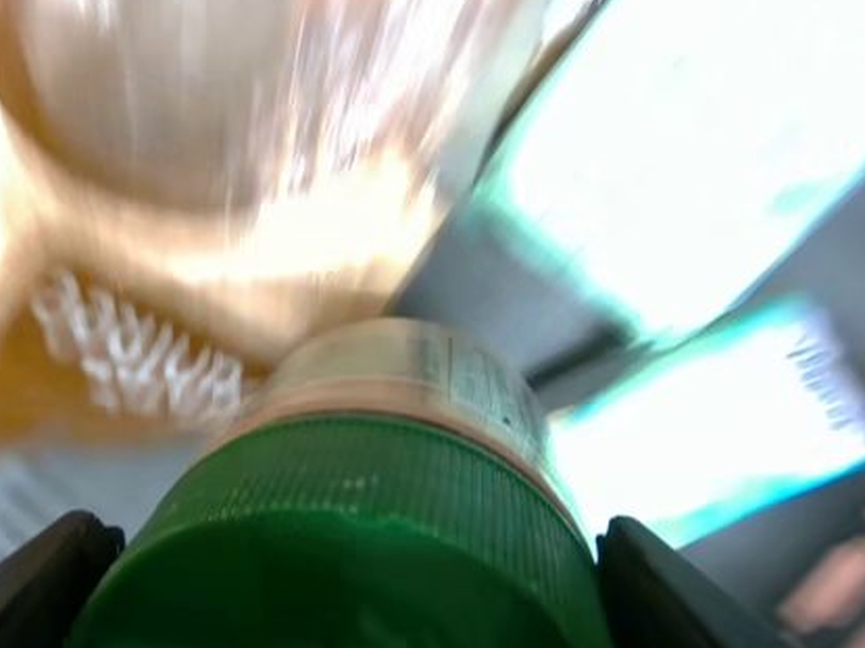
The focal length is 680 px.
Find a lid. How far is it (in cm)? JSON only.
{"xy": [351, 555], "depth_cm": 6.7}
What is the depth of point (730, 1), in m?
0.155
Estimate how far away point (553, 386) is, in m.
0.186
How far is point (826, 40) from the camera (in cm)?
15.4
